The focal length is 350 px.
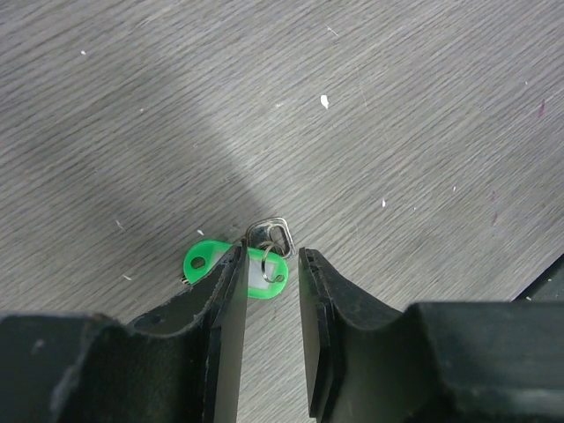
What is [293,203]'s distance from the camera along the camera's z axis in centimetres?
16.2

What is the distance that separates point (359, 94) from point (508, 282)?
173 mm

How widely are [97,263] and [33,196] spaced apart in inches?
1.32

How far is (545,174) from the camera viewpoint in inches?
8.85

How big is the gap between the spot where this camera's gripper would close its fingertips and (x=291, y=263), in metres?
0.022

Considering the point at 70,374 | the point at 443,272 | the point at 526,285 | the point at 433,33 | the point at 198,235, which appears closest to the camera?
the point at 70,374

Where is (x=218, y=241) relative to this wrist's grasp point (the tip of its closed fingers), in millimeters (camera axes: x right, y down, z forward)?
(-25, -6, 1)

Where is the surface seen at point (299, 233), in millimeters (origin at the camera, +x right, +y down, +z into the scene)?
(8, 9, 167)

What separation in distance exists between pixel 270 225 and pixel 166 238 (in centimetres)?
4.6

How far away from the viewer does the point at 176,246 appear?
0.481 feet

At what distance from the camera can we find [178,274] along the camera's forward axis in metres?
0.149

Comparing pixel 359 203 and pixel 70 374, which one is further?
pixel 359 203

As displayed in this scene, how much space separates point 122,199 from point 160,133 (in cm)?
3.0

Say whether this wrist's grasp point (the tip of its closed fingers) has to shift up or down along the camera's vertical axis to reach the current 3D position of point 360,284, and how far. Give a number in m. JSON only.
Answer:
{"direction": "down", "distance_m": 0.020}

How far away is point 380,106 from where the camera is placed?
0.552 feet

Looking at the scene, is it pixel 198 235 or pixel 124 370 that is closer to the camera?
pixel 124 370

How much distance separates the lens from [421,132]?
181mm

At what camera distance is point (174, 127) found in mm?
137

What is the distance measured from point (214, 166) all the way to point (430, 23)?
0.419 feet

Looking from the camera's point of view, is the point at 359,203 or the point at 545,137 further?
the point at 545,137

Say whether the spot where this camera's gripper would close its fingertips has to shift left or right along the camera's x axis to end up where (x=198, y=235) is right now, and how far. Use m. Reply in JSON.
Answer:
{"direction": "left", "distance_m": 0.033}

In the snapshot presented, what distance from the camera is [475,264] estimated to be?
0.715 ft

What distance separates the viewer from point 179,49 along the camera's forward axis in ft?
0.432

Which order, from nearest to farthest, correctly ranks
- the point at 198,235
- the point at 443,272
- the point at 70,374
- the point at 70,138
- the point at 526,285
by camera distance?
the point at 70,374, the point at 70,138, the point at 198,235, the point at 443,272, the point at 526,285

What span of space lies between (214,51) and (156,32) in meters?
0.022

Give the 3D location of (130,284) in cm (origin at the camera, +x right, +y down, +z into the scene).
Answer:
(-6.3, 2.9, 14.3)

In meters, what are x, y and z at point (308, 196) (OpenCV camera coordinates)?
(0.012, -0.008, 0.164)
